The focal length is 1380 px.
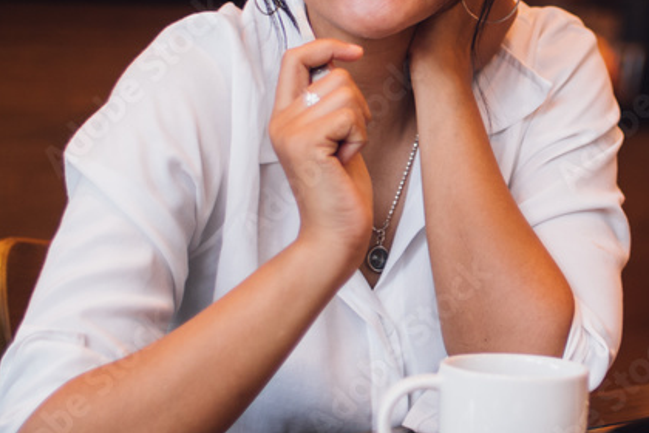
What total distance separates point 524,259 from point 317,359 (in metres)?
0.22

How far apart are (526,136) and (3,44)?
40.7 inches

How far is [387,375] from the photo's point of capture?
133 cm

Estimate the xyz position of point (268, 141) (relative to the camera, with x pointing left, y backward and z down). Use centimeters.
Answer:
(5, -134, -7)

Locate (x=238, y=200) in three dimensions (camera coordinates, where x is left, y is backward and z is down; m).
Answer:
(0.08, -1.31, -0.02)

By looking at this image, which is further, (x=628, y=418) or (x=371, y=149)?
(x=371, y=149)

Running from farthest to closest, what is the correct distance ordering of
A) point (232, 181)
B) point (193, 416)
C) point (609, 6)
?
point (609, 6) > point (232, 181) > point (193, 416)

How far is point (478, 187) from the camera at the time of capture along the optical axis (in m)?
1.34

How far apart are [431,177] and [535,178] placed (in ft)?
0.55

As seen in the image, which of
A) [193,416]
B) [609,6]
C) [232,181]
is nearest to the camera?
[193,416]

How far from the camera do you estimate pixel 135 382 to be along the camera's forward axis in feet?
3.45

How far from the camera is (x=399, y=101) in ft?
4.84

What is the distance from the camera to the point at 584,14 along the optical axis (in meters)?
3.29

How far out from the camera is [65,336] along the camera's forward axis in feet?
3.68

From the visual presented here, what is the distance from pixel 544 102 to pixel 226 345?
577 millimetres

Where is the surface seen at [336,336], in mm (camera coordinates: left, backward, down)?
(-12, -1324, 113)

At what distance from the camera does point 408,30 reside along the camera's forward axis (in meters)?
1.43

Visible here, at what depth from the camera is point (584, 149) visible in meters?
1.47

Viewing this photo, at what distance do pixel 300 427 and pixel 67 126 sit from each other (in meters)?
1.09

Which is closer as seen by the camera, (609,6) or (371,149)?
(371,149)

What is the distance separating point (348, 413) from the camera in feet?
4.31

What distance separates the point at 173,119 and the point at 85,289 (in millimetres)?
191
